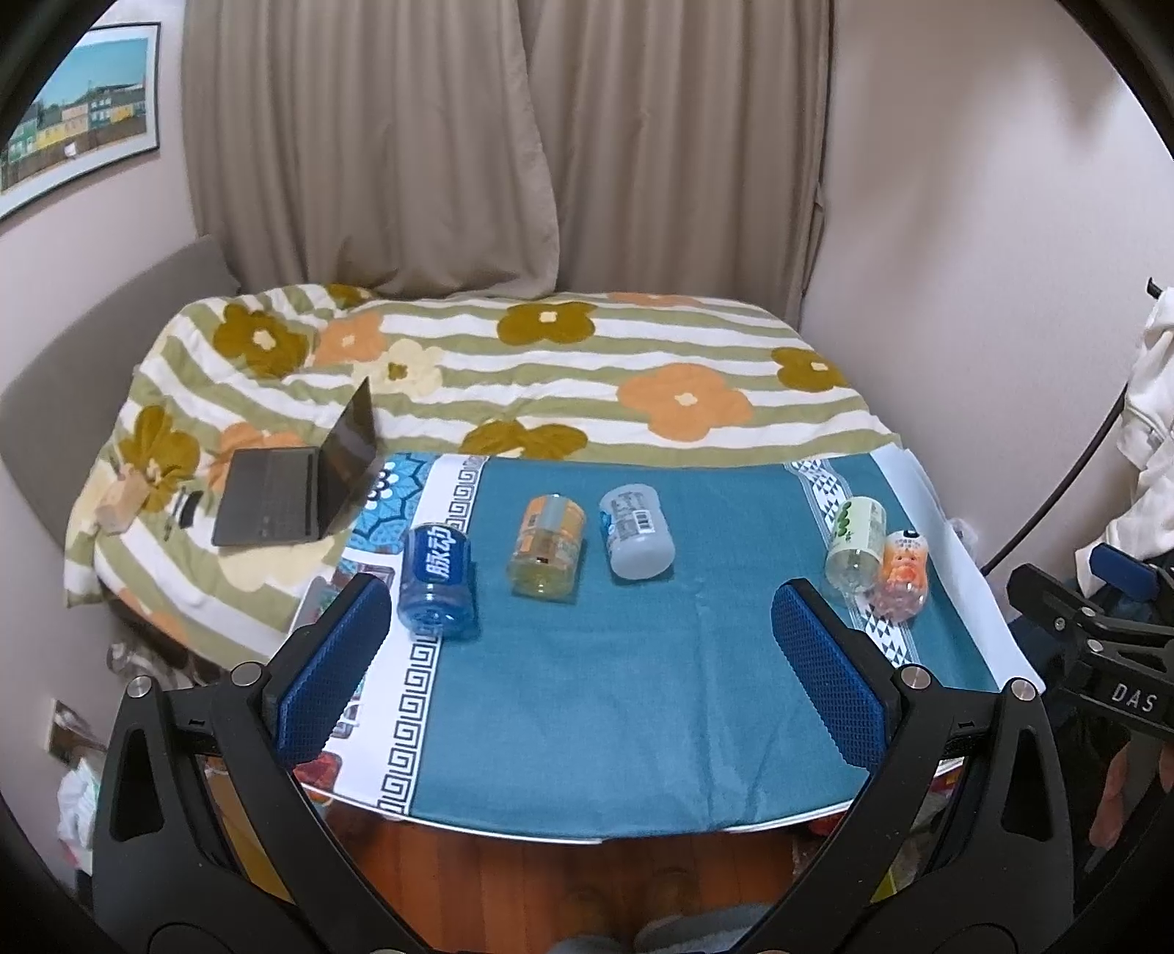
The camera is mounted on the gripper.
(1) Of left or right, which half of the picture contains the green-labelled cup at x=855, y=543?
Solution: right
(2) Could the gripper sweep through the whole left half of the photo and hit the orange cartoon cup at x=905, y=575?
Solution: no
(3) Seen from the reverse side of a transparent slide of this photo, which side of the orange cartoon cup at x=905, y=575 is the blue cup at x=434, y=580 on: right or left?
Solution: right
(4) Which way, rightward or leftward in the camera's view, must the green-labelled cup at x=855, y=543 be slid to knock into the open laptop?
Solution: leftward
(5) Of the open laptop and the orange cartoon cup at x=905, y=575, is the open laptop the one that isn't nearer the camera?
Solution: yes
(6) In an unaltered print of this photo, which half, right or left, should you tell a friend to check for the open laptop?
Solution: left
